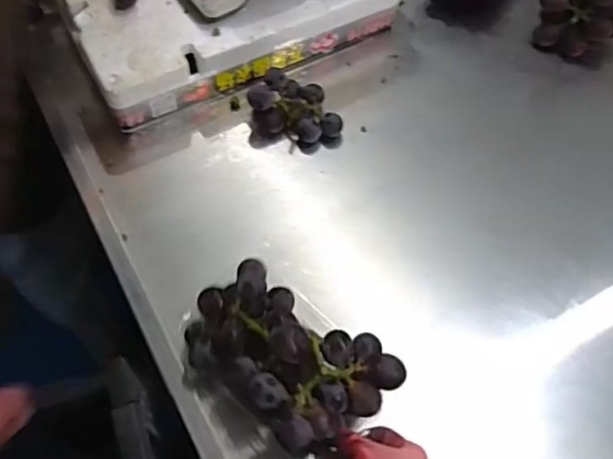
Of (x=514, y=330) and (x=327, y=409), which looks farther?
(x=514, y=330)

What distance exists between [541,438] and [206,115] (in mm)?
508

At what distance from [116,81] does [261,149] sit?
0.597ft

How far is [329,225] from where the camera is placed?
69.7 centimetres

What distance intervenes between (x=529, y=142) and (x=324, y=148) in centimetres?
25.8

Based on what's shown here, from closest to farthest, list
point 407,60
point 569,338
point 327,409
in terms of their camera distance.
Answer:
1. point 327,409
2. point 569,338
3. point 407,60

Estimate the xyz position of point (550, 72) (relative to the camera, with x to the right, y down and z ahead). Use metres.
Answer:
(0.320, -0.208, 0.776)

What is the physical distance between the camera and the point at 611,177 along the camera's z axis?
0.707 m

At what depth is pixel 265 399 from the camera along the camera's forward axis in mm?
473

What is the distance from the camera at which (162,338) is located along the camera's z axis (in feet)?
1.776

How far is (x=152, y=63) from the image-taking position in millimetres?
641

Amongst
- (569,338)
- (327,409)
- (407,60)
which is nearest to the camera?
(327,409)

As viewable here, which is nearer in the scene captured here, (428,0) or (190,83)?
(190,83)

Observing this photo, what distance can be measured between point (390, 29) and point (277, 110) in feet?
0.768

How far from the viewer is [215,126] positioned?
704 mm

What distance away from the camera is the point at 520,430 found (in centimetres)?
64.3

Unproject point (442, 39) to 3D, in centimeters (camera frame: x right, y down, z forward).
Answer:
(18.8, -26.4, 80.2)

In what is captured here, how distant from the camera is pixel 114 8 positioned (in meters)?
0.669

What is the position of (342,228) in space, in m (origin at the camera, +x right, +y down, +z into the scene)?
(0.042, -0.002, 0.700)

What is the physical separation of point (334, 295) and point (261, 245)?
10.4cm

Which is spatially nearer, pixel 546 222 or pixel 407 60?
pixel 546 222

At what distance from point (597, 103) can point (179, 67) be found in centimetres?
52.5

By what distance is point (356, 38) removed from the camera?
2.517ft
